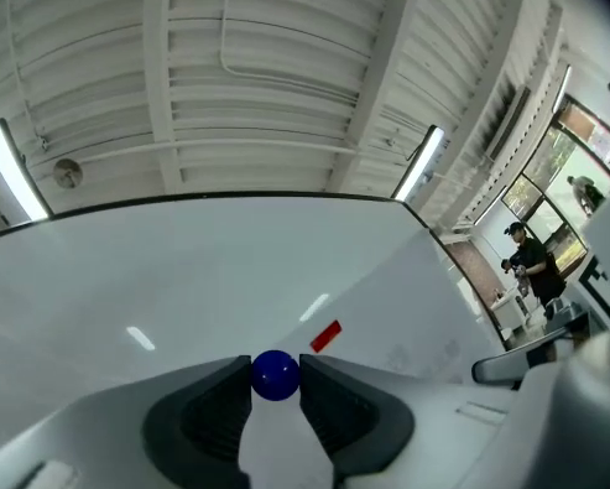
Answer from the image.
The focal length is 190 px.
From the camera, how far is the surface at x=416, y=157? -> 162 centimetres
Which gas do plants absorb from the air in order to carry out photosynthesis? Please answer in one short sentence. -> Plants absorb carbon dioxide for photosynthesis.
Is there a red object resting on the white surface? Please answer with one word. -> Yes
From where the camera stands, is the surface at x=431, y=176 or the whiteboard near x=188, y=270 closer? -> the whiteboard near x=188, y=270
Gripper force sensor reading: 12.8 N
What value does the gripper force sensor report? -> The gripper force sensor reports 12.8 N.
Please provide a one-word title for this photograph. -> Robotics
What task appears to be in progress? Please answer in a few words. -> Gripping a blue ball
Is the surface at x=239, y=196 more remote from the camera than the surface at x=274, y=159? Return a boolean. -> false
